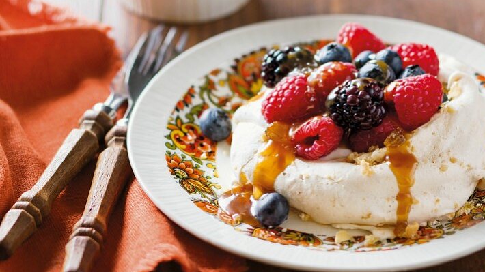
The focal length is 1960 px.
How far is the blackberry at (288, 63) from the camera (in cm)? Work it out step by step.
Opposite edges: (260, 75), (309, 46)
True span ≈ 2.3 cm
Span in the image = √((309 − 260)² + (75 − 46)²) = 57 px
Distance from the camera = focal length × true span / span in the image = 1960 × 2.3 / 57 = 79.1 cm
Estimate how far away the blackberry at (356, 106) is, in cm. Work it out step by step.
Opposite edges: (326, 106), (385, 106)
True span ≈ 2.3 cm
Span in the image = 385 − 326 = 59 px
Distance from the camera = focal length × true span / span in the image = 1960 × 2.3 / 59 = 76.4 cm
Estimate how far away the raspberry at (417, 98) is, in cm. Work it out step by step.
Opposite edges: (416, 75), (416, 129)
True span ≈ 2.1 cm
Span in the image = 129 − 75 = 54 px
Distance from the camera = focal length × true span / span in the image = 1960 × 2.1 / 54 = 76.2 cm
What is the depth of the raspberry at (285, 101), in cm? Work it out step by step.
Opposite edges: (262, 103), (315, 103)
True span ≈ 2.1 cm
Span in the image = 315 − 262 = 53 px
Distance from the camera = focal length × true span / span in the image = 1960 × 2.1 / 53 = 77.7 cm
